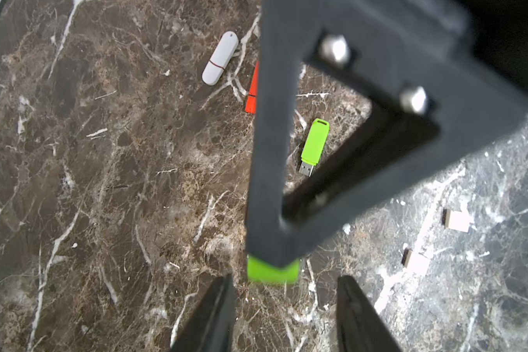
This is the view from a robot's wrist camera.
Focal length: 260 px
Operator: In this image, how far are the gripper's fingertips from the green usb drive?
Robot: The green usb drive is 18.6 centimeters away.
